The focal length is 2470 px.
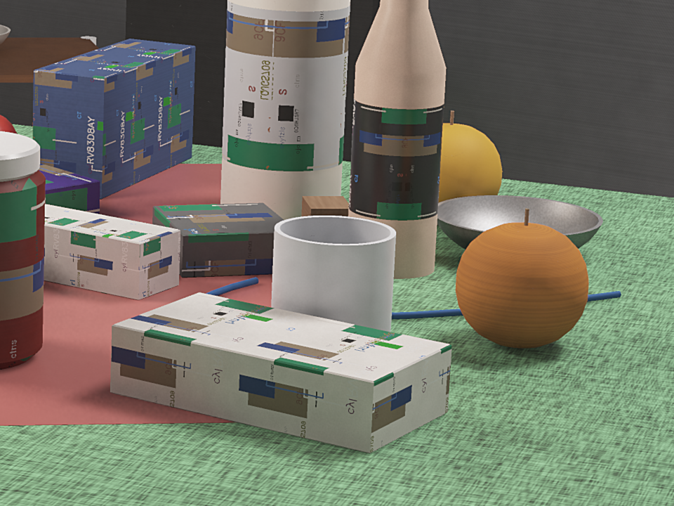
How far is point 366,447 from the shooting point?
129.5 cm

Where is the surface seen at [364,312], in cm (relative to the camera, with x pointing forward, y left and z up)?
(141.2, -1.6, -3.4)

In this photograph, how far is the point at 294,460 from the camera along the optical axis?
4.201 feet

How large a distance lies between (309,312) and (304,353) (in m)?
0.084

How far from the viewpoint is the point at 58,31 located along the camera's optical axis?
4.781 meters

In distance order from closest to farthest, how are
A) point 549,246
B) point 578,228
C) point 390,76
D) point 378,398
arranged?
point 378,398 → point 549,246 → point 390,76 → point 578,228

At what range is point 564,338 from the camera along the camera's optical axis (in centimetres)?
152.5

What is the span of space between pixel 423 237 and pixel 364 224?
190 mm

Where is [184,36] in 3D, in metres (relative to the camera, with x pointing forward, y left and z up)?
(3.636, 0.224, 0.318)

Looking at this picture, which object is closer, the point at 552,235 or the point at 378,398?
the point at 378,398

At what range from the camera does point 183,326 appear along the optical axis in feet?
4.487

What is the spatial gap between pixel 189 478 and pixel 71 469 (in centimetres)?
6.0

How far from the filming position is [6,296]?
1.392 meters

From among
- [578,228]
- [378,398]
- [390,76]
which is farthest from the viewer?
[578,228]

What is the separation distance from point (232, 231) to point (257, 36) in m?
0.181

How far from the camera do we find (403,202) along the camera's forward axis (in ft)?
5.350

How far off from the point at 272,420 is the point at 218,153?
0.699 metres

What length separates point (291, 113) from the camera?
1750mm

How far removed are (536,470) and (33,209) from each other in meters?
0.327

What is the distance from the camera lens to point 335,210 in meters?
1.702

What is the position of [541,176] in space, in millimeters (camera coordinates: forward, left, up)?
(4318, -358, 134)

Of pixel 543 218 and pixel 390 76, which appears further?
pixel 543 218

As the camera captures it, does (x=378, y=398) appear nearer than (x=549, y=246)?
Yes
